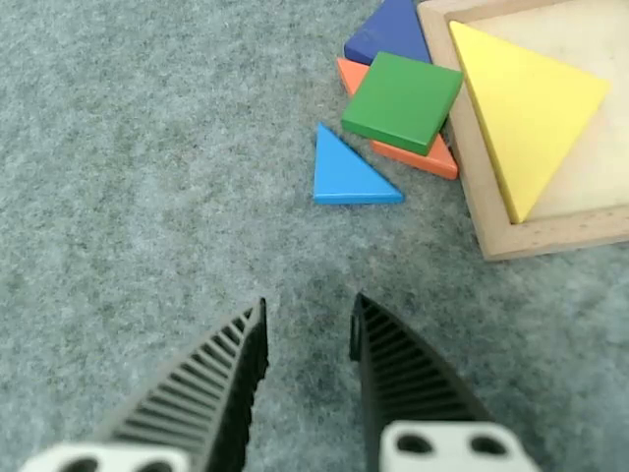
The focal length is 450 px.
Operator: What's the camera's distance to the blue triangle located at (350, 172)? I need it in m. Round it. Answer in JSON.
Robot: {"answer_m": 0.16}
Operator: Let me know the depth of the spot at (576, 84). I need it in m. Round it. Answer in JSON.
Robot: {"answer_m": 0.16}
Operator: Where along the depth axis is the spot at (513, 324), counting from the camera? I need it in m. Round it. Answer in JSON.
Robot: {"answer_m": 0.14}
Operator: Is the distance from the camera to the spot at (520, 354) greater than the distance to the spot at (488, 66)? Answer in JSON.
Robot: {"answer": false}
